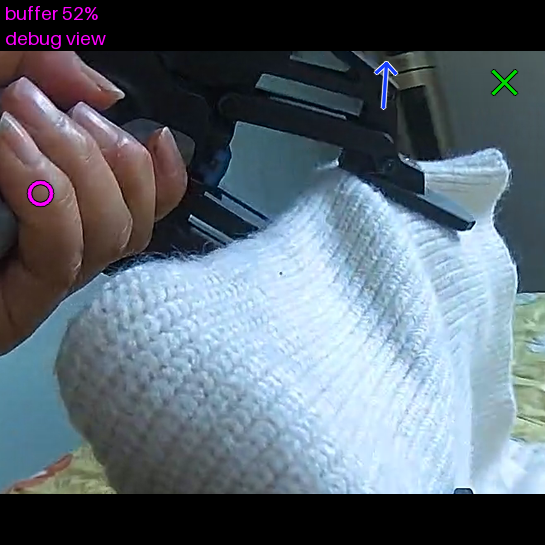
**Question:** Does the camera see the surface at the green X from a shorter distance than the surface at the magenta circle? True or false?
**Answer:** False

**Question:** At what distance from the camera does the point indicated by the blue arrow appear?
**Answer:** Approximately 1.36 m

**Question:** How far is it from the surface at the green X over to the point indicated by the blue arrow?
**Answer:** Approximately 0.30 m

